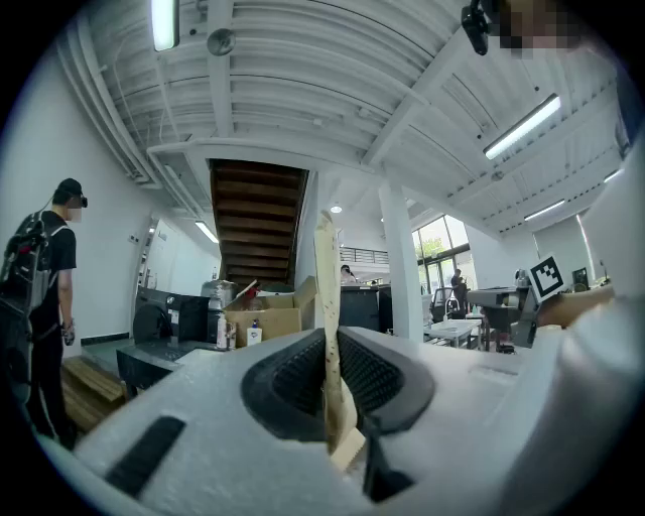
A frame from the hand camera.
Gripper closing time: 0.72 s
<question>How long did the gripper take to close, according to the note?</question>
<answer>The gripper took 0.72 s to close.</answer>
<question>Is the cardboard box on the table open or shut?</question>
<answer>The cardboard box is open, with its flaps raised.</answer>
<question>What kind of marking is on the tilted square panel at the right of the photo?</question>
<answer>It has a blocky black-and-white marker pattern, like a fiducial tag.</answer>
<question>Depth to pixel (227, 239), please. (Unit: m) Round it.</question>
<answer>2.2 m, roughly.</answer>
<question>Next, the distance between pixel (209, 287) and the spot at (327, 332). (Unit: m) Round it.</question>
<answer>Just about 2.3 m.</answer>
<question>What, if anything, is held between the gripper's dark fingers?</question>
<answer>A thin, pale yellowish upright piece</answer>
